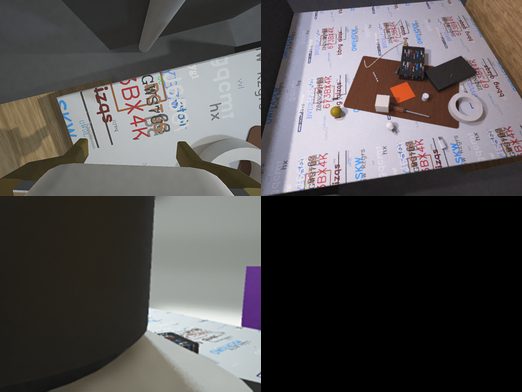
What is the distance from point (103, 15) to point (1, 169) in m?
0.488

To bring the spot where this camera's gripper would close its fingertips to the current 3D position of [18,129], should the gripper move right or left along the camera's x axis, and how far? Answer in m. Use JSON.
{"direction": "left", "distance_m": 0.166}

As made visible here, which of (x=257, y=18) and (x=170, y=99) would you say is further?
(x=257, y=18)

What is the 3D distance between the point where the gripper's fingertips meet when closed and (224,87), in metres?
0.170

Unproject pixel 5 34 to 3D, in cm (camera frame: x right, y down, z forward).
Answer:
(-100.0, -50.4, 103.8)

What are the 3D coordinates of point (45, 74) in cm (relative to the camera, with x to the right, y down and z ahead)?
(-71.8, -19.4, 109.5)

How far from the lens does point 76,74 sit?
1091mm

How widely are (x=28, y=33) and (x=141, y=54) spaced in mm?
923

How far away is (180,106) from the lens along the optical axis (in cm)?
19.6

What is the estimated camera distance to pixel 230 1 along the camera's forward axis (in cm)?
61.9

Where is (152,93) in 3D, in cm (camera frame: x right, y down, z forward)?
(3.2, -0.7, 19.3)

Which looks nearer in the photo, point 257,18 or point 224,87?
point 224,87

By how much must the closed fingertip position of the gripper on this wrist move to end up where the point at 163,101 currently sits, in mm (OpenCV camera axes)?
(48, -37, 90)

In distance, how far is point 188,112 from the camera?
19.8cm

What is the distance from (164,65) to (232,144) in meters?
0.952

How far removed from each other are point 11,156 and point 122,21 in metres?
0.557

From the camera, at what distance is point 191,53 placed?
41.23 inches

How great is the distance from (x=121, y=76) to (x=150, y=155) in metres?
0.926

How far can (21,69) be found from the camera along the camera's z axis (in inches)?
42.90

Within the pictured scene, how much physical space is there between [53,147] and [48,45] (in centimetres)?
108.2

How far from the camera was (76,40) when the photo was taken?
1040 millimetres

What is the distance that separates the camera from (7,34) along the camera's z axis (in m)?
1.037

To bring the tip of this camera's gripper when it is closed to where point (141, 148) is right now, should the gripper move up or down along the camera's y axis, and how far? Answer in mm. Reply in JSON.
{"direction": "down", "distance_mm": 40}

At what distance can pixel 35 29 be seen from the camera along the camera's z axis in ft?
3.372
